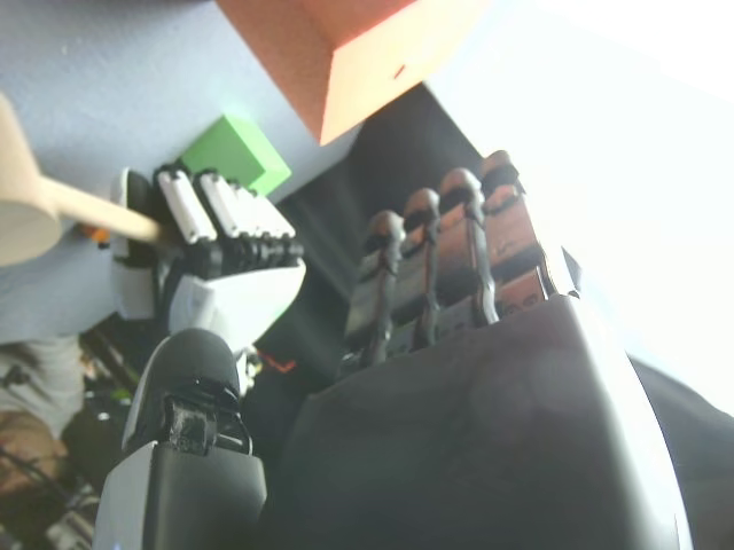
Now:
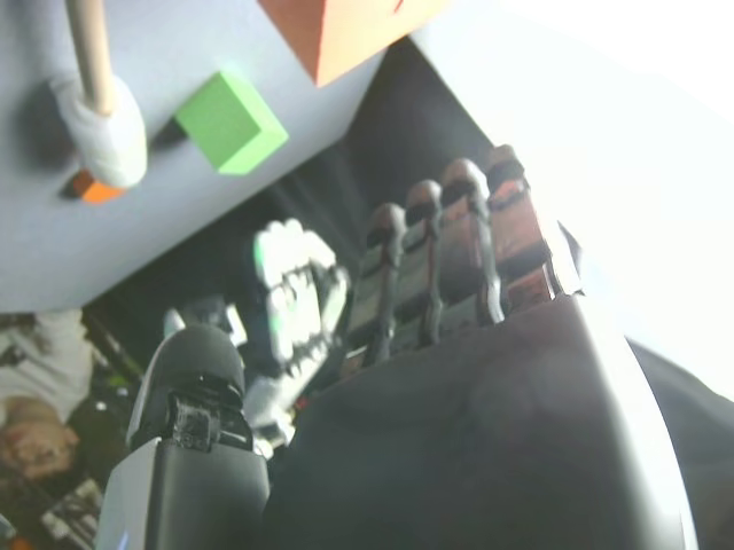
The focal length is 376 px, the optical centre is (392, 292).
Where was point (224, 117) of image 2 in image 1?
[228, 158]
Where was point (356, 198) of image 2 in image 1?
[356, 218]
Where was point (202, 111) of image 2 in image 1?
[207, 152]
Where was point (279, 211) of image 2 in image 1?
hidden
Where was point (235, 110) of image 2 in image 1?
[239, 151]
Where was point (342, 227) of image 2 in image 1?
[343, 246]
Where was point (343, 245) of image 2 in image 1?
[344, 264]
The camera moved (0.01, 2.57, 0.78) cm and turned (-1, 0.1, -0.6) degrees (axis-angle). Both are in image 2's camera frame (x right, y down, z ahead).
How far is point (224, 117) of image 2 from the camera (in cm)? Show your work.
Same point in image 1: (228, 158)
Lens distortion: small
Without the rotation = (228, 158) rotated by (1, -0.1, 0.6) degrees = (228, 149)
Disparity in y = 149 - 117 = 32 px
Pixels from centre = 149 - 292 = -143 px
Depth = (focal length · move down - pixels from centre · move ahead) / disparity = (376 · 2.57 - (-143) · 0.78) / 32 = (966.32 - (-111.54)) / 32 = 1077.86 / 32 = 33.7 cm
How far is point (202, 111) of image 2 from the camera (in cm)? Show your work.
Same point in image 1: (207, 152)
Lens distortion: small
Without the rotation = (207, 152) rotated by (1, -0.1, 0.6) degrees = (206, 142)
Disparity in y = 142 - 111 = 31 px
Pixels from centre = 142 - 292 = -150 px
Depth = (focal length · move down - pixels from centre · move ahead) / disparity = (376 · 2.57 - (-150) · 0.78) / 31 = (966.32 - (-117)) / 31 = 1083.32 / 31 = 34.9 cm
